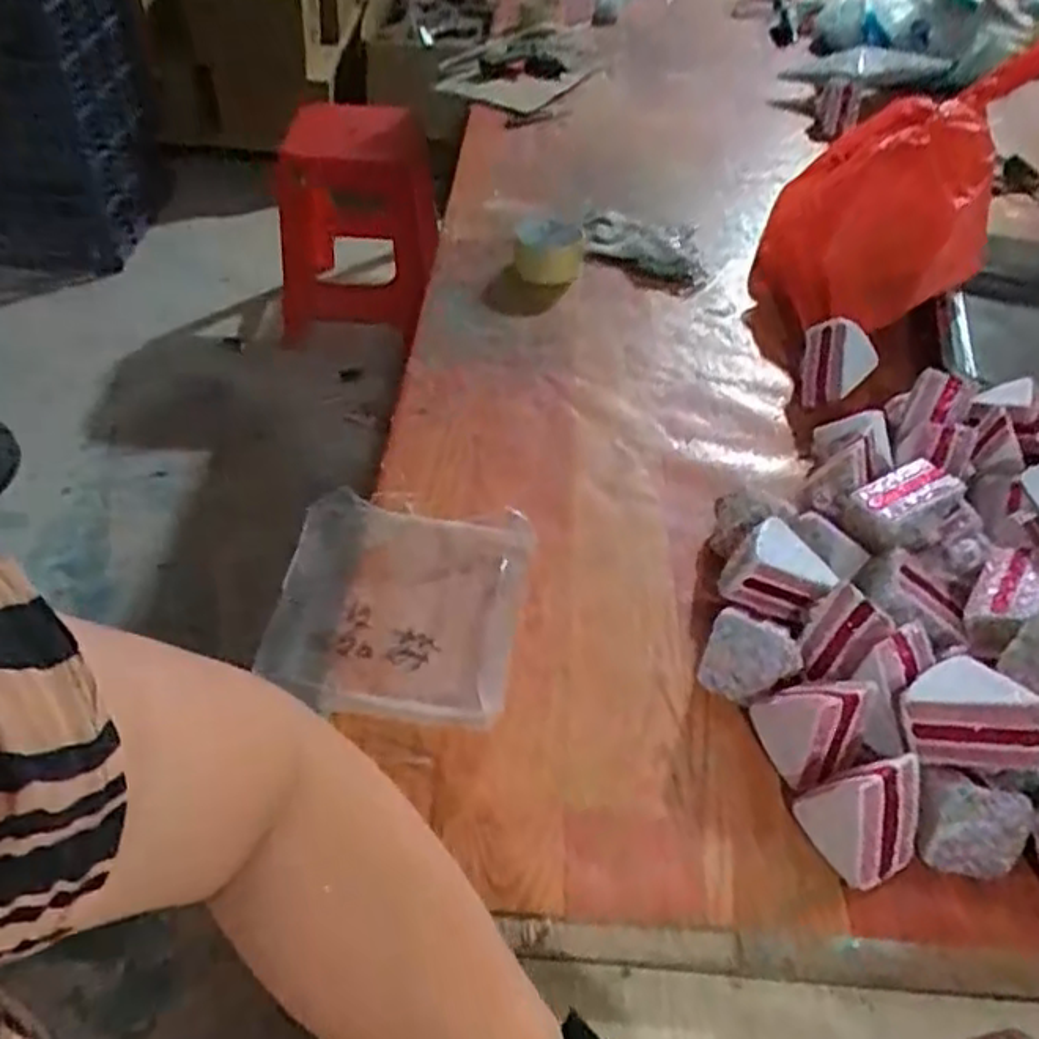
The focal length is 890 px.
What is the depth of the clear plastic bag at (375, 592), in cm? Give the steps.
Endpoints: (277, 599), (515, 631)
Actual span ≈ 18.4 cm
Apparent span = √((515 − 277)² + (631 − 599)²) = 240 px
Distance from the camera = focal length × actual span ÷ apparent span = 890 × 18.4 ÷ 240 = 68.2 cm
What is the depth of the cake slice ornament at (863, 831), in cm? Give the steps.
Endpoints: (799, 826), (918, 763)
Actual span ≈ 8.4 cm
Apparent span = √((918 − 799)² + (826 − 763)²) = 135 px
Distance from the camera = focal length × actual span ÷ apparent span = 890 × 8.4 ÷ 135 = 55.4 cm
